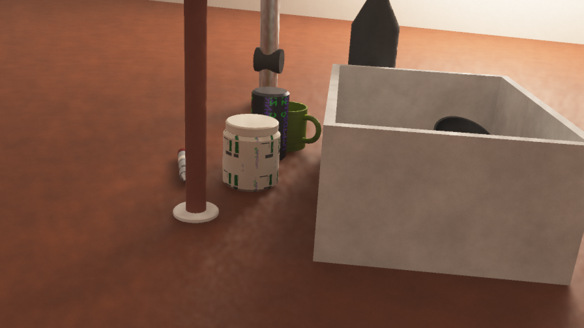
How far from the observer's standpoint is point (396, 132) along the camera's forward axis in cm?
62.4

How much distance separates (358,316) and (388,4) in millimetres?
623

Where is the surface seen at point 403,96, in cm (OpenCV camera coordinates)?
(19.5, -11.8, 99.9)

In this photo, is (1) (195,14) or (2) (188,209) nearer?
(1) (195,14)

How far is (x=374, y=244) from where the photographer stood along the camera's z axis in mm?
671

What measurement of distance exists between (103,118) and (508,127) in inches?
31.47

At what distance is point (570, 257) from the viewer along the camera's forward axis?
654 mm

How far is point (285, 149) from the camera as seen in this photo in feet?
3.336

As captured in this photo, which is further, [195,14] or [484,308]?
[195,14]

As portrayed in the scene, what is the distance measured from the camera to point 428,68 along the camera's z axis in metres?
2.010

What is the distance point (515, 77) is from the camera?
193.4cm

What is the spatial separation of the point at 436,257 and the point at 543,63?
187.6 cm

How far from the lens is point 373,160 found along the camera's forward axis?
2.089 ft

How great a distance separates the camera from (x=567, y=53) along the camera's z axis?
8.557ft

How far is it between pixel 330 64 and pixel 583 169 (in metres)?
1.426

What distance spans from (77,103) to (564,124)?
103.3cm

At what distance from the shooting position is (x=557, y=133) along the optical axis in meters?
0.707

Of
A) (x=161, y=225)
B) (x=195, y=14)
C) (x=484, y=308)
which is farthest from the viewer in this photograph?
(x=161, y=225)

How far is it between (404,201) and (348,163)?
7.8 centimetres

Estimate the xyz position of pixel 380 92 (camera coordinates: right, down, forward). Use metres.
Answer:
(0.154, -0.126, 1.000)

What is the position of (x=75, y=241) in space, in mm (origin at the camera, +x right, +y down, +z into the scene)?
(-265, 95, 701)

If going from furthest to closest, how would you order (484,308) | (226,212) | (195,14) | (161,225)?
(226,212)
(161,225)
(195,14)
(484,308)

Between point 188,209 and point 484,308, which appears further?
point 188,209
